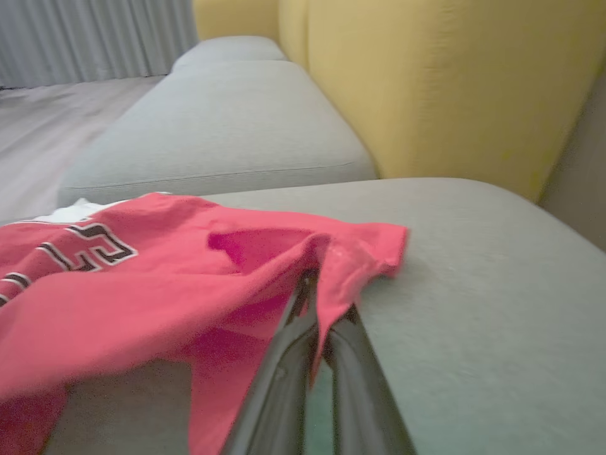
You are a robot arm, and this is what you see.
Tell me the distance from the viewpoint to the surface at <589, 142>. No need to be exact. about 20 in
I'd like the distance from the camera to the surface at <517, 423>. No need to be exact. about 6 in
the depth at the surface at <113, 18>? No need to be exact. about 114 in
How much further from the camera does the surface at <15, 19> appear to be than the surface at <508, 136>? No need to be exact. about 91 in
